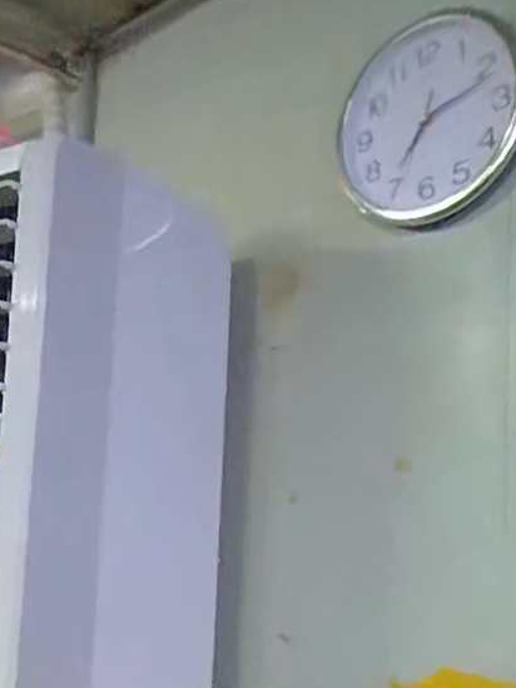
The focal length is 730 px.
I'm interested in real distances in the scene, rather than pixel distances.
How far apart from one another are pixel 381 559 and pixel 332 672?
0.570 ft

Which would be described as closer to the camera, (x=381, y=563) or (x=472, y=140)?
(x=472, y=140)

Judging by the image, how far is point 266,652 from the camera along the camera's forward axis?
106.6 cm

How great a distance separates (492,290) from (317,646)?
1.841ft

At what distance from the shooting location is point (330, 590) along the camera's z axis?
1.082 meters

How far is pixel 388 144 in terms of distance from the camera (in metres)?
0.996

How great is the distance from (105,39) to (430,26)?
0.612 meters

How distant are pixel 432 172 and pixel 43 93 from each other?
0.831 m

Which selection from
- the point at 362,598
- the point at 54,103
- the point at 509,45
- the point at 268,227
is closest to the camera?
the point at 509,45

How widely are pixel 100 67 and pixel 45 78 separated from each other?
123 mm

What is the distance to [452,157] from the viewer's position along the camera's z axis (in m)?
0.939

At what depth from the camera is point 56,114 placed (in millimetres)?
1479

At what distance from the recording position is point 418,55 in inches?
37.52

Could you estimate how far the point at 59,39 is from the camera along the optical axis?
1.303m

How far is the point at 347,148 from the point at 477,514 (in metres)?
0.538

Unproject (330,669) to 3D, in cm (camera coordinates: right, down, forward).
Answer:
(10.2, 46.2, 101.5)

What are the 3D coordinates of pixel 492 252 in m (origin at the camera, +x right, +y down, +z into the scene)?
(0.300, -0.116, 0.943)

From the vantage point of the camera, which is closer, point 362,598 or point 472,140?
point 472,140

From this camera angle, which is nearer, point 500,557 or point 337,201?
point 500,557

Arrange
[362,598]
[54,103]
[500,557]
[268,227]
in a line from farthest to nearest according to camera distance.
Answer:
[54,103] → [268,227] → [362,598] → [500,557]

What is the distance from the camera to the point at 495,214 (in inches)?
36.46

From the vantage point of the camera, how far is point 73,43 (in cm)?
130.4

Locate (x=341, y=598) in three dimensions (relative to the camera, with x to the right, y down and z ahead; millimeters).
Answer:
(124, 378, 1067)
